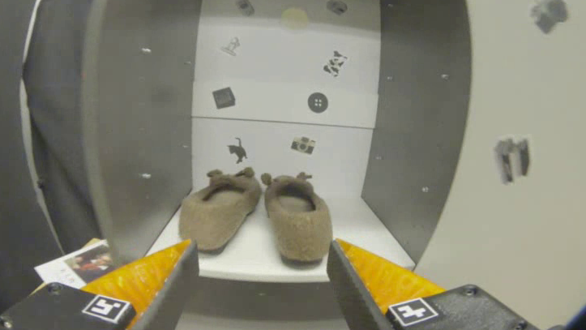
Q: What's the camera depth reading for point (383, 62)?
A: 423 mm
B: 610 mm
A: A: 423 mm
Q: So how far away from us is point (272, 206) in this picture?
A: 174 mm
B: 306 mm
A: B: 306 mm
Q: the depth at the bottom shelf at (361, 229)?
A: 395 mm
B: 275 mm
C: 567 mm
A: A: 395 mm
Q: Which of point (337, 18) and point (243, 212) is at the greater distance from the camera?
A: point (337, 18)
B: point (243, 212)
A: A: point (337, 18)
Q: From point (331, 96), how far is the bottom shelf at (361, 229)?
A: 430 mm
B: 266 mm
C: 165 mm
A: B: 266 mm
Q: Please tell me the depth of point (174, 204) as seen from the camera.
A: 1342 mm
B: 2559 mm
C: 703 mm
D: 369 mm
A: D: 369 mm
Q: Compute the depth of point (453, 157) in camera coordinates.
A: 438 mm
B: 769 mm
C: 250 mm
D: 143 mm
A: C: 250 mm
